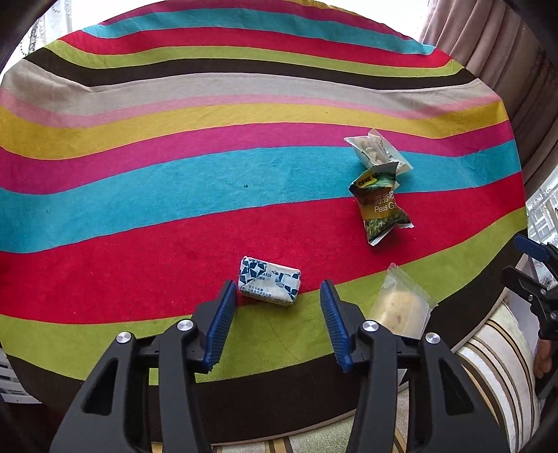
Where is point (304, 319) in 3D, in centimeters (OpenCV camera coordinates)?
(1.6, 5.4, 12.5)

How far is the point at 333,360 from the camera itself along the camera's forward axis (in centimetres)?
11.3

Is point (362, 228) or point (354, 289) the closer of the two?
point (354, 289)

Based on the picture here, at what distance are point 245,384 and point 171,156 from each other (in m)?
0.191

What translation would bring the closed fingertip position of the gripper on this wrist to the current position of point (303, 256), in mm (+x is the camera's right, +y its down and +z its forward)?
(17, -18, 14)

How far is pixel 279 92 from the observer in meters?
0.246

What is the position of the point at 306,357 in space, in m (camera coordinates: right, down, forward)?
(0.016, 0.076, 0.113)

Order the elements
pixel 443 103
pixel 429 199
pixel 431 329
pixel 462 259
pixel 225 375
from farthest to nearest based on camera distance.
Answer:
1. pixel 443 103
2. pixel 429 199
3. pixel 462 259
4. pixel 431 329
5. pixel 225 375

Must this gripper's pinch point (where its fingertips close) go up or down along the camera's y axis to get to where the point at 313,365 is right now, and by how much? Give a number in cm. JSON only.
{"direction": "down", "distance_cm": 4.6}

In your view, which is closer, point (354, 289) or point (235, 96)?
point (354, 289)

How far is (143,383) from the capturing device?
0.050m

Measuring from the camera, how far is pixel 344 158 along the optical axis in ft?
0.654

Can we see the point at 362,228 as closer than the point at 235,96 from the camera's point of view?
Yes

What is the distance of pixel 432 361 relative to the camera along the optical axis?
50 millimetres

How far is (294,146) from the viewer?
19.7 centimetres

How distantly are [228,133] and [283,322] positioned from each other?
17.7cm

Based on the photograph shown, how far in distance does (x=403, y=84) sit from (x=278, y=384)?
1.684 feet

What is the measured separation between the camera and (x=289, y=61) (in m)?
0.284

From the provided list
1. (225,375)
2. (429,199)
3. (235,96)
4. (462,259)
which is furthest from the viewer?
(235,96)

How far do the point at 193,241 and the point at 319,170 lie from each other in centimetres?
12.2

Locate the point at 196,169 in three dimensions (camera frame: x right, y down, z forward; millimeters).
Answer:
(-70, -52, 167)

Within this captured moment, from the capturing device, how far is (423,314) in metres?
0.117

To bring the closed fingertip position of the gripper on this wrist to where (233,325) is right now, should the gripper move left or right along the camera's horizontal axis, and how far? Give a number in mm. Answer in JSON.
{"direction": "left", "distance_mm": 28}

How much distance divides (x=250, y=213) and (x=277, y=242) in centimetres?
3.0

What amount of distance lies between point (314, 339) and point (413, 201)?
6.53 inches

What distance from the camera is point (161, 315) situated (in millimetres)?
112

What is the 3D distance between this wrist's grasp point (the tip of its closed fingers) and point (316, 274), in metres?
0.027
